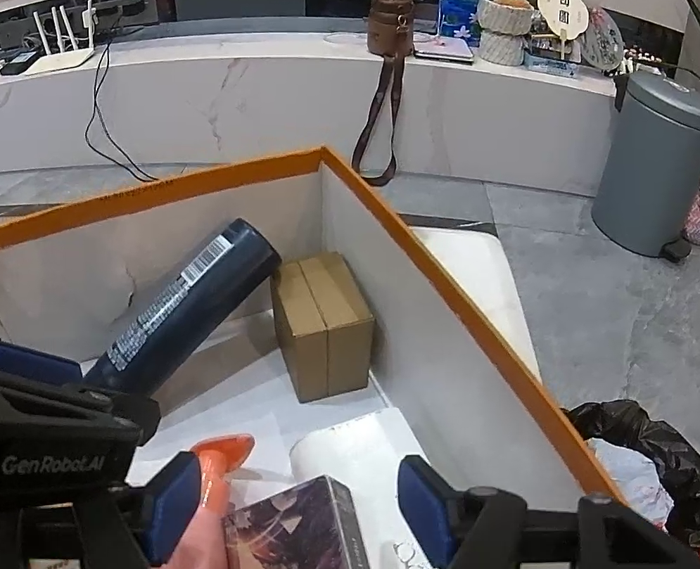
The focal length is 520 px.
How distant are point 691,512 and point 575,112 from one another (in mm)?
1035

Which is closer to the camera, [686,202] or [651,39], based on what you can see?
[686,202]

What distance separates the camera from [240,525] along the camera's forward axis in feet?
0.68

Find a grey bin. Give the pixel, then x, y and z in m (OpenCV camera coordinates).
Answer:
[654,162], at (0.679, -0.286, 1.011)

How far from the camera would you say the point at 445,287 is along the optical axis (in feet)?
0.69

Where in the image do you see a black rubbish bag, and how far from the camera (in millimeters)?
(647, 464), 415 millimeters

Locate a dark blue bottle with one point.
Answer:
(183, 302)

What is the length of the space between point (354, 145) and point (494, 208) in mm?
379

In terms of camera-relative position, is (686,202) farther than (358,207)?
Yes

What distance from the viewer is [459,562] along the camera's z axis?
6.8 cm

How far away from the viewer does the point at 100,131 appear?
4.223 feet

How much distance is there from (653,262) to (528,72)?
21.48 inches

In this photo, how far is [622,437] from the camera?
17.76 inches

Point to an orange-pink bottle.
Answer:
(204,506)

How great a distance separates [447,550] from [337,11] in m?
1.51

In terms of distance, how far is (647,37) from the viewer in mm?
1240

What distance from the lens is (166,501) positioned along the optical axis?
9.8cm

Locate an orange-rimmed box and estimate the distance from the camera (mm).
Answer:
(446, 290), 210 mm

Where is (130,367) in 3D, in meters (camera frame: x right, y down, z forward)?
(-0.114, 0.042, 0.254)

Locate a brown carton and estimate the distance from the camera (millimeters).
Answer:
(323, 330), 259 millimeters

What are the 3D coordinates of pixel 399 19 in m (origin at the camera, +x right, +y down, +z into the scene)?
(0.125, -0.621, 1.119)

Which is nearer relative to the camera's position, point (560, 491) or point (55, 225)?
point (560, 491)

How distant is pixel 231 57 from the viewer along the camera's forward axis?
116.8 cm
